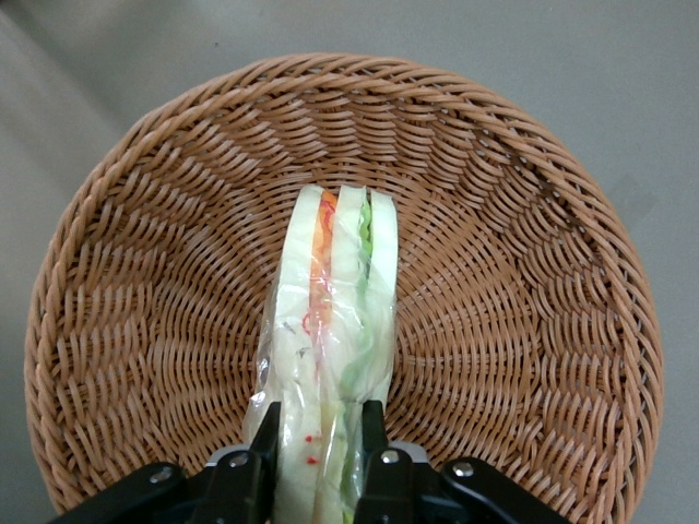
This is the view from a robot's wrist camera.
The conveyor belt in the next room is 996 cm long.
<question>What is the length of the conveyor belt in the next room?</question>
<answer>996 cm</answer>
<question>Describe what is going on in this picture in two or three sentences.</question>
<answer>A black two-fingered gripper is positioned around a sandwich in clear plastic wrapping. Beneath it is a round, woven brown basket resting on a plain grey surface.</answer>
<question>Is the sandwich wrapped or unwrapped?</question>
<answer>The sandwich is wrapped in clear plastic.</answer>
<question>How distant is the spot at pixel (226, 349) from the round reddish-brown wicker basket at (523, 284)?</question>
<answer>Straight-line distance, the round reddish-brown wicker basket at (523, 284) to the spot at pixel (226, 349): 16.9 centimetres.</answer>
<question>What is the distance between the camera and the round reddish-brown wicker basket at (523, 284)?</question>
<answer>The depth of the round reddish-brown wicker basket at (523, 284) is 23.0 centimetres.</answer>
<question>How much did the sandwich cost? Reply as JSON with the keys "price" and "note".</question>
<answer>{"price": null, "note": "The price can't be told from the photo."}</answer>
